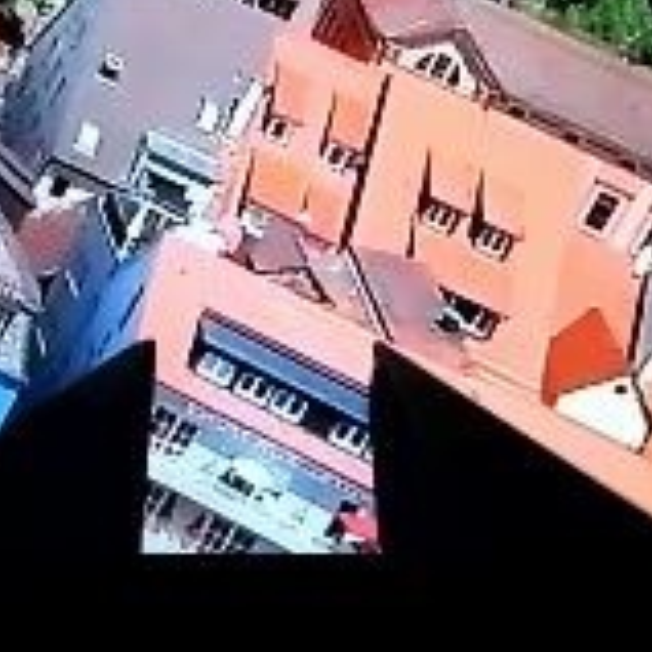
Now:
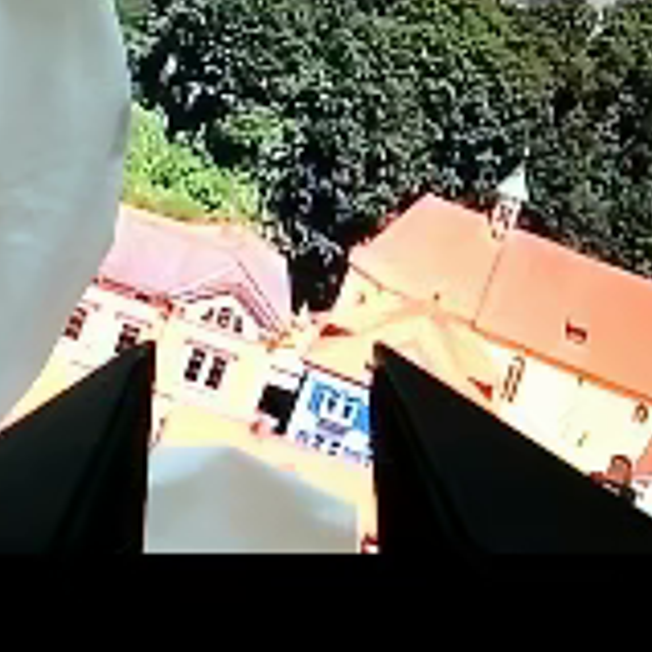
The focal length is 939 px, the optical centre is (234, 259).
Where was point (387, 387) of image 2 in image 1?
on the gripper
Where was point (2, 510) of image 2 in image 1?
on the gripper
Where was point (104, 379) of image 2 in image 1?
on the gripper
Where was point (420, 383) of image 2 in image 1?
on the gripper
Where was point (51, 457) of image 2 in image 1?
on the gripper
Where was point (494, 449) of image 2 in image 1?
on the gripper
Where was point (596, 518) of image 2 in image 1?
on the gripper
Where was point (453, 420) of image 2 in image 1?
on the gripper
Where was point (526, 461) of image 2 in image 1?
on the gripper
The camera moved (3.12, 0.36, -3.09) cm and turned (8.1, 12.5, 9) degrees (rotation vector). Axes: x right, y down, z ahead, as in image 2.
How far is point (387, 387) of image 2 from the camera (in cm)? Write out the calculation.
Match in image 1: it moves with the camera, so can't triangulate
Estimated depth ≈ 14.8 cm
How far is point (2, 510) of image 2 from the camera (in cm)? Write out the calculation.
Match in image 1: it moves with the camera, so can't triangulate
Estimated depth ≈ 10.4 cm
